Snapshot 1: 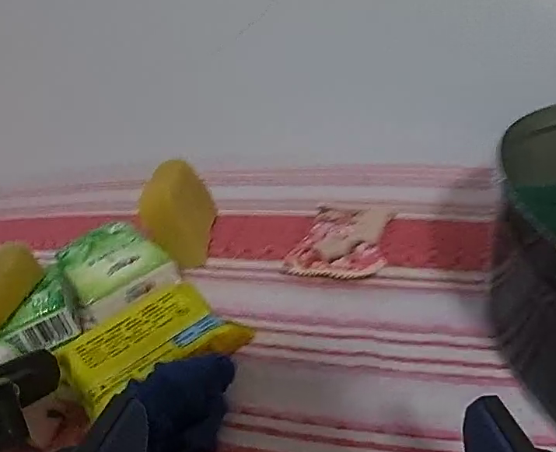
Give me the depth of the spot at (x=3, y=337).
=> The depth is 21.5 cm.
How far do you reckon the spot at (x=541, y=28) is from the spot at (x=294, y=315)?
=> Roughly 26.3 cm.
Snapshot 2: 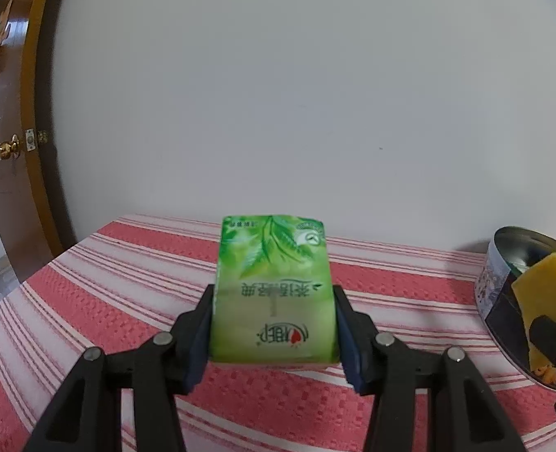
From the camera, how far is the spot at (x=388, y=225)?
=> Around 34.9 cm.
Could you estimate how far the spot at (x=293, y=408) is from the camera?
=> Close to 13.5 cm.
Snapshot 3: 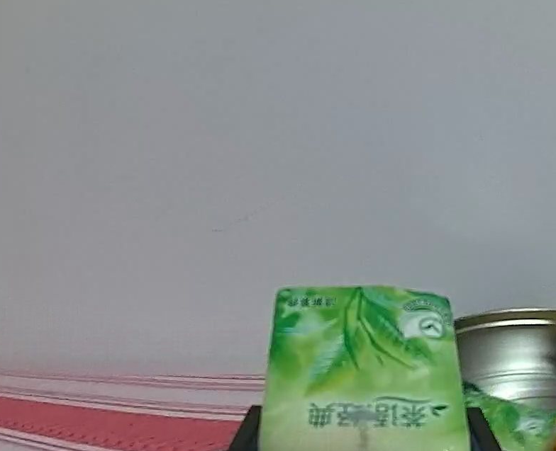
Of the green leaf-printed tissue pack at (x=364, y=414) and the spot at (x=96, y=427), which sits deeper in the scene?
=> That's the spot at (x=96, y=427).
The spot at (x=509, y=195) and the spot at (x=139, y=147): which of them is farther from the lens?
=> Looks like the spot at (x=139, y=147).
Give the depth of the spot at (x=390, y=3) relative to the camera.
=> 31.2 cm from the camera.
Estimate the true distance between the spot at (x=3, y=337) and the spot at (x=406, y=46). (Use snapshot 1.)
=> approx 31.5 cm
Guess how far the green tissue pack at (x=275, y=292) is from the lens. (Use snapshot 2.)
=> The depth is 10.1 cm.
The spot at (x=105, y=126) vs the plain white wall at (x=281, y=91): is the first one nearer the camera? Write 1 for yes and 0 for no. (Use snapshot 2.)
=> 0
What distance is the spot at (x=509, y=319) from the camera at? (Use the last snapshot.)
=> Close to 30.0 cm.
